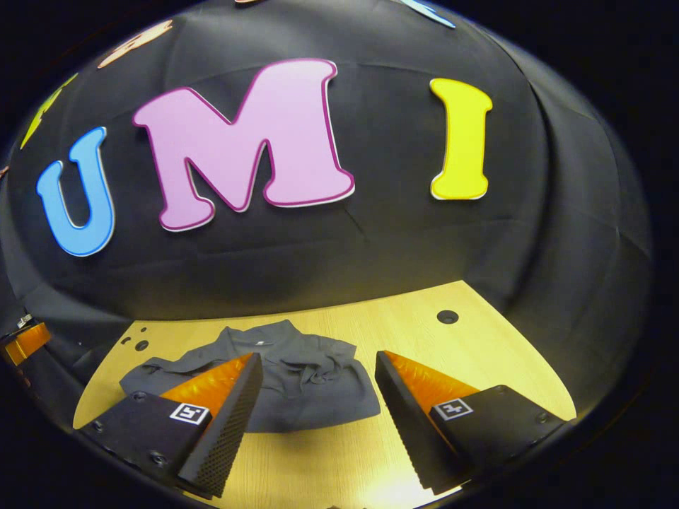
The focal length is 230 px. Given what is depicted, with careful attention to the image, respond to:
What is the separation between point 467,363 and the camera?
1.122 feet

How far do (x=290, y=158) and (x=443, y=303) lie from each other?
0.511 m

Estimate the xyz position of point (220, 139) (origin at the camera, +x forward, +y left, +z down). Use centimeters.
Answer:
(27.8, 18.1, -21.0)

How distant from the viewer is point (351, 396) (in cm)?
31.3

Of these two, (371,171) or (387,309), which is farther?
(387,309)

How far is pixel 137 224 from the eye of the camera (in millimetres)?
316

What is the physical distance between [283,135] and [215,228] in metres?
0.223

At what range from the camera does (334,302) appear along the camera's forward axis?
570 mm

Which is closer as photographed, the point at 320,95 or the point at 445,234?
the point at 320,95

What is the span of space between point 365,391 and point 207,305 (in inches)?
17.74

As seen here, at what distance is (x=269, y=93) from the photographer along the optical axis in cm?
25.3

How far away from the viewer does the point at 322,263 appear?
47.1 cm

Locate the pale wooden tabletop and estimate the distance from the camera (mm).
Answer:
[424, 332], 450 mm

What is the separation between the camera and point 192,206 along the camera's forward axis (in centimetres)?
32.7

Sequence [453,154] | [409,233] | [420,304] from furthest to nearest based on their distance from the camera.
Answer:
[420,304] → [409,233] → [453,154]

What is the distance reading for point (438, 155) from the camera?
357mm

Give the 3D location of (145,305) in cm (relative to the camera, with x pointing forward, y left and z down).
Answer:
(46.7, 56.5, 16.8)

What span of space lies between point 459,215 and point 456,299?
0.812ft

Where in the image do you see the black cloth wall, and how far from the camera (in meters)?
(353, 247), 0.459 meters
